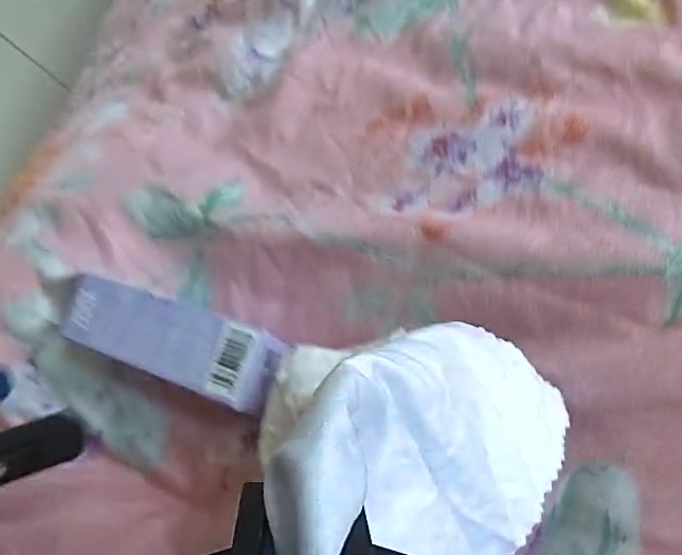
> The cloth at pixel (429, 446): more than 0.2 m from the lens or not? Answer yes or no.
No
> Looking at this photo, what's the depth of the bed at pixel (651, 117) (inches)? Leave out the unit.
9.8
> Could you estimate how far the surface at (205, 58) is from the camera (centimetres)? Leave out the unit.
49.3
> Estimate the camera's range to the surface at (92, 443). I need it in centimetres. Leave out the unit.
33.0
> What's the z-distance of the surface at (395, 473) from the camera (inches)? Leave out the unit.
4.5
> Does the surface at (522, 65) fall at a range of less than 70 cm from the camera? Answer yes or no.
Yes
